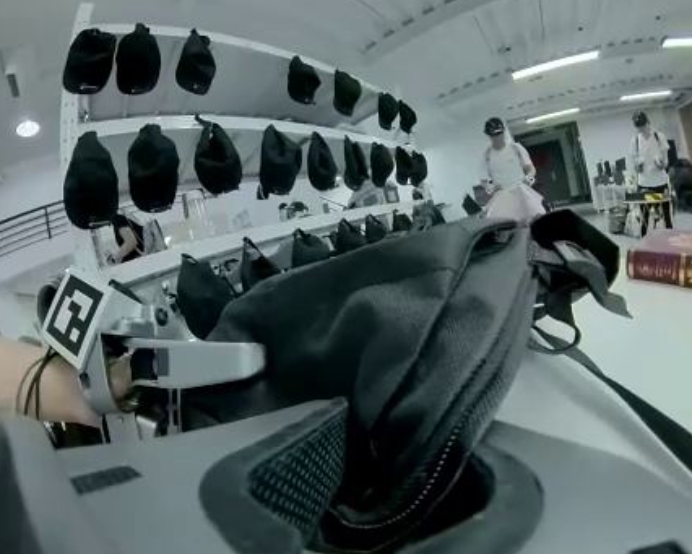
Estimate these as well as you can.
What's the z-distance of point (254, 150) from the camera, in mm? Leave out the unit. 1054
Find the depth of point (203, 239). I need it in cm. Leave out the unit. 72.3
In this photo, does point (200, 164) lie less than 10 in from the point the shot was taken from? No
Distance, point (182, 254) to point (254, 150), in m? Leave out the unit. 0.651
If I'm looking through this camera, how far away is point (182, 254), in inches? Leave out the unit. 26.1
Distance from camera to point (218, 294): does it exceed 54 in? No
